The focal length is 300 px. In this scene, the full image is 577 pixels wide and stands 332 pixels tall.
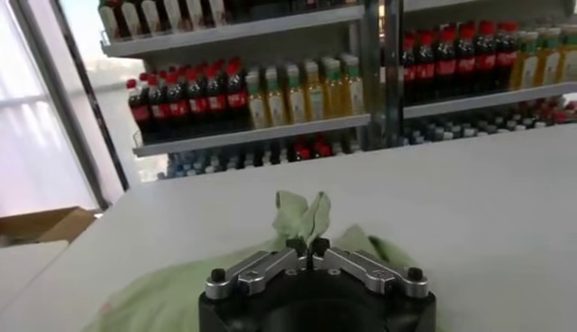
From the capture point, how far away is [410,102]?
1082 mm

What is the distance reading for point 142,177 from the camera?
1.69m

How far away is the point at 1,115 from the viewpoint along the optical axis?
1.69 meters

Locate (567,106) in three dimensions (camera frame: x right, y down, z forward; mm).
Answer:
(1110, -254, 1175)

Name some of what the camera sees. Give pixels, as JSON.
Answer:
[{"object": "green tuft", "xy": [302, 212]}]

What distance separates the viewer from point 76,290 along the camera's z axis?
33.9 centimetres

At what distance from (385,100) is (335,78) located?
197 mm

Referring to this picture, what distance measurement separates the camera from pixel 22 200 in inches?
74.95

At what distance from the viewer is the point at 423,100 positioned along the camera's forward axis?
1.08 metres

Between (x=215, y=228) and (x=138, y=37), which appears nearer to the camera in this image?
(x=215, y=228)

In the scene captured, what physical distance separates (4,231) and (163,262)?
2210mm

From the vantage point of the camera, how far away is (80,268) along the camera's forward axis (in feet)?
1.23

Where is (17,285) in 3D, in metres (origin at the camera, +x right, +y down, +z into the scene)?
(-0.328, 0.139, 0.358)

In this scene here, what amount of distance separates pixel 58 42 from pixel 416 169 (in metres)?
1.90

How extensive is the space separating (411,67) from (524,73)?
410 mm

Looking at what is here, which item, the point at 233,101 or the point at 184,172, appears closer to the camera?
the point at 233,101

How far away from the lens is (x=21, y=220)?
1832 millimetres

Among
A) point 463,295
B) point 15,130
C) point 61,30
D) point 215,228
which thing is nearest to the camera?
point 463,295
